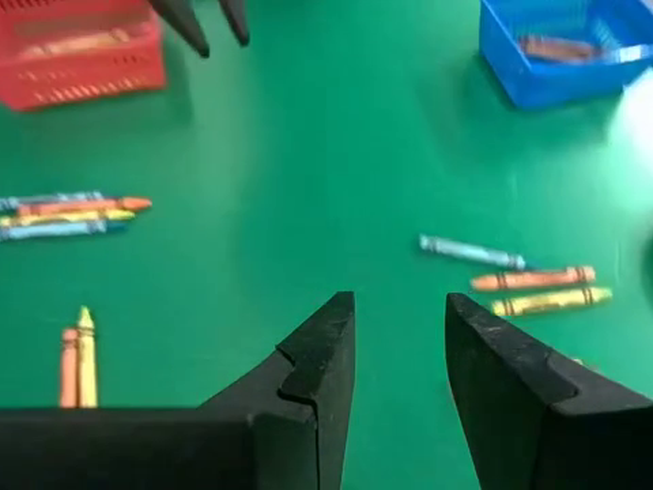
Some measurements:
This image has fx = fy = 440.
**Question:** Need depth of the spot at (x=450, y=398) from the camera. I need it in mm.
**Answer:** 278 mm

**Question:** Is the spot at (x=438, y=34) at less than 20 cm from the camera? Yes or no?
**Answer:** no

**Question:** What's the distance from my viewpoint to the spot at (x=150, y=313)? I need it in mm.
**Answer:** 312 mm

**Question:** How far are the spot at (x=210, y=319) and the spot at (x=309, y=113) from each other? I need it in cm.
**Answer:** 19.8 cm

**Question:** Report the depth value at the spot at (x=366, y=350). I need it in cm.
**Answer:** 29.5 cm

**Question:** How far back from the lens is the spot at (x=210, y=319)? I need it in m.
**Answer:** 0.309 m

